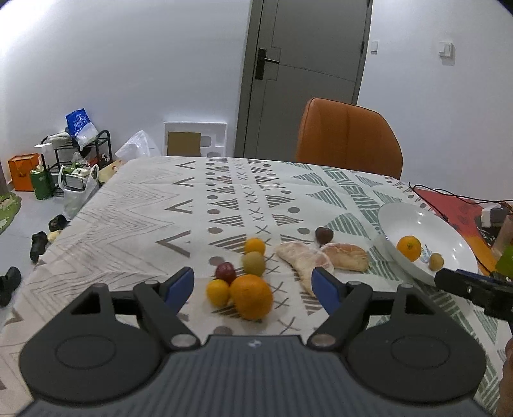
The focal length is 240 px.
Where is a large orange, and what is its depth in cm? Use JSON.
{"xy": [252, 294], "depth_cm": 20.1}
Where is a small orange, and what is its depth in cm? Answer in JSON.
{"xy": [408, 245], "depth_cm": 29.4}
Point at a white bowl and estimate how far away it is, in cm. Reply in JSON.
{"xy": [399, 219], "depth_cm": 36.7}
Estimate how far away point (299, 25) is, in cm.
126.2
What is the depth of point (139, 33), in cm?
117.1
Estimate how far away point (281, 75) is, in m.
1.473
